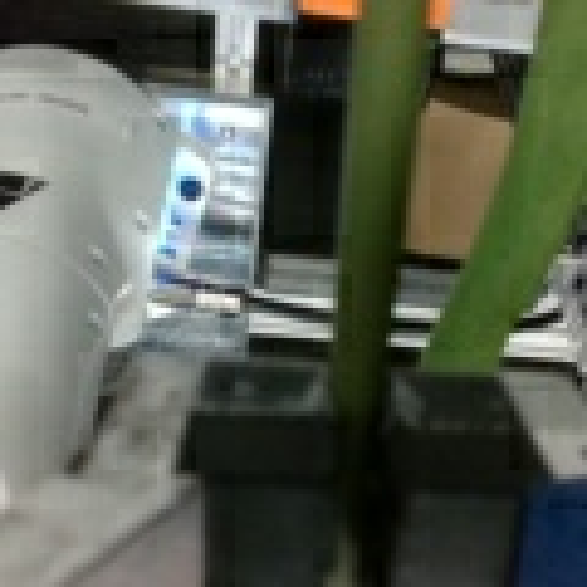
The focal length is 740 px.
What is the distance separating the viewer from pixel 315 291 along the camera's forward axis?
0.630m

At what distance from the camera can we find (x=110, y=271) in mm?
368

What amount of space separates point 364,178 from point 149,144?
0.373 meters

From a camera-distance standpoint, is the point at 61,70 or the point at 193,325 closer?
the point at 61,70

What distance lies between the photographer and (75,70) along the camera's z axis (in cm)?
40.9

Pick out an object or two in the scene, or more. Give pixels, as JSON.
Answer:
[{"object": "stem", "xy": [374, 247]}]

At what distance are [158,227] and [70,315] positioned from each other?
9.2cm

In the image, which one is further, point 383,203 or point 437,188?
point 437,188

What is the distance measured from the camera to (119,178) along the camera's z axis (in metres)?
0.387

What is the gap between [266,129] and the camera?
45.7 centimetres

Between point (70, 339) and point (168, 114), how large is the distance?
177mm

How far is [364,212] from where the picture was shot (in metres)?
0.062

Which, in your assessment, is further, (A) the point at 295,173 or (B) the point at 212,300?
(A) the point at 295,173

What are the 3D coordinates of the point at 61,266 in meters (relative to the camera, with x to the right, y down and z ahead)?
(-0.116, -0.023, 0.338)

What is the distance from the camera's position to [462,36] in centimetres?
30.2

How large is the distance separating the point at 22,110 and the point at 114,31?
6.63 inches

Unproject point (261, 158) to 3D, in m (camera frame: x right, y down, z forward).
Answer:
(-0.035, -0.100, 0.469)

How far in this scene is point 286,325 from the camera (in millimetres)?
603
